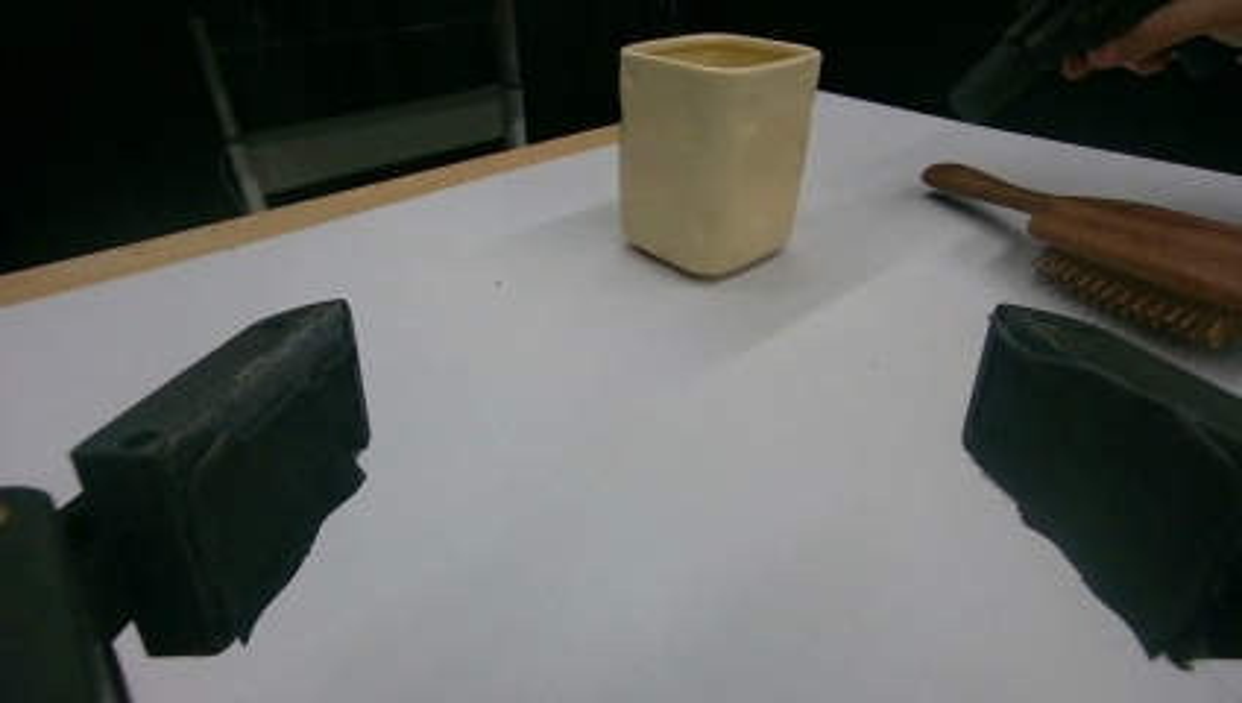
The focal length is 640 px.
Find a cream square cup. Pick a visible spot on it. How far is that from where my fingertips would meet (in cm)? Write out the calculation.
Where the fingertips would meet: pixel (677, 363), depth ~ 11.2 cm
Cream square cup: pixel (716, 144), depth ~ 30.0 cm
Forward = object depth - fingertip depth = 30.0 - 11.2 = 18.8 cm
Right of the fingertips ~ 3.5 cm
Down from the fingertips ~ -10.0 cm
Straight-line distance = sqrt(forward**2 + right**2 + down**2) = sqrt(18.8**2 + 3.5**2 + (-10.0)**2) = 21.6 cm
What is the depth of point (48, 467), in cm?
23.1
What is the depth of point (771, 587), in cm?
19.5
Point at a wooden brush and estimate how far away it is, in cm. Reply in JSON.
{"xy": [1126, 244], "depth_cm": 31.2}
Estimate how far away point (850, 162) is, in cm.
51.4
